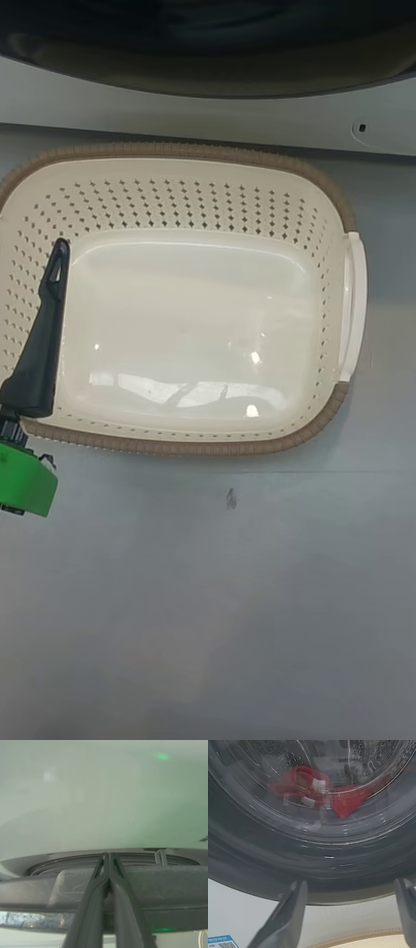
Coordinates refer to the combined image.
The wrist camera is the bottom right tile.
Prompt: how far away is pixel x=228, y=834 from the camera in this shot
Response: The depth of pixel x=228, y=834 is 11.0 in.

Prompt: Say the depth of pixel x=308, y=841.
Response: The distance between the lens and pixel x=308, y=841 is 12.1 in.

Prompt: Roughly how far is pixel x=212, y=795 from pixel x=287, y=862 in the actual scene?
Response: The actual distance between pixel x=212, y=795 and pixel x=287, y=862 is close to 4.5 in.

